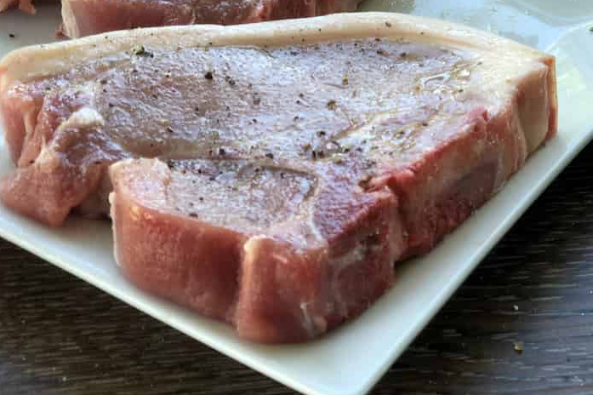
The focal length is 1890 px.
Query: quick q: the raw pork chop at (272,152) under 30 cm from the cam? Answer yes or no.
Result: no
Query: Estimate the distance that separates pixel (514,284) and the raw pork chop at (272,152).
Result: 7.4 cm
Query: I'd like the distance from the camera to pixel (514,284).
Result: 50.4 cm
Query: Pixel (162,54) closer than 25 cm to the lens? Answer yes or no.
Result: no
